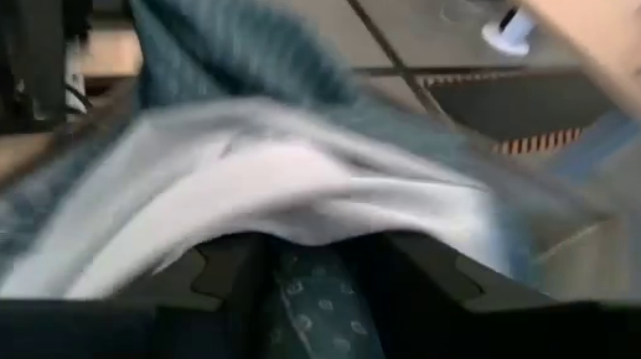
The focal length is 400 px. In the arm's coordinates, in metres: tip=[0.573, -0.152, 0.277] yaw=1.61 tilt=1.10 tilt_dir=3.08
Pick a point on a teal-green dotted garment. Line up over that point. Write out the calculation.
Teal-green dotted garment: at (309, 307)
Spot straight below the gripper: (309, 227)
Gap right in the image ≈ -0.001 m
Gap up in the image ≈ -0.022 m
Image right, in the arm's axes = (cos(yaw), sin(yaw)) = (cos(1.61), sin(1.61)) = (-0.039, 0.999)
Image up, in the arm's axes = (-sin(yaw), cos(yaw)) = (-0.999, -0.039)
Move = gap right × image right + gap up × image up = -0.001 × (-0.039, 0.999) + (-0.022) × (-0.999, -0.039) = (0.022, 0.000) m
Target = tip + move = (0.573, -0.152) + (0.022, 0.000) = (0.595, -0.152) m
Distance to move = √(0.022² + 0.000²) = 0.022 m
Already lined up (within 0.02 m)? 0.022 ≥ 0.02, so no
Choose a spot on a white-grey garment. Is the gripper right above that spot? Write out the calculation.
White-grey garment: at (296, 183)
Spot straight below the gripper: (309, 227)
Gap right in the image ≈ -0.008 m
Gap up in the image ≈ -0.003 m
Image right, in the arm's axes = (cos(yaw), sin(yaw)) = (cos(1.61), sin(1.61)) = (-0.039, 0.999)
Image up, in the arm's axes = (-sin(yaw), cos(yaw)) = (-0.999, -0.039)
Move = gap right × image right + gap up × image up = -0.008 × (-0.039, 0.999) + (-0.003) × (-0.999, -0.039) = (0.003, -0.008) m
Target = tip + move = (0.573, -0.152) + (0.003, -0.008) = (0.576, -0.160) m
Distance to move = √(0.003² + (-0.008)²) = 0.009 m
Lined up (within 0.02 m)? 0.009 < 0.02, so yes
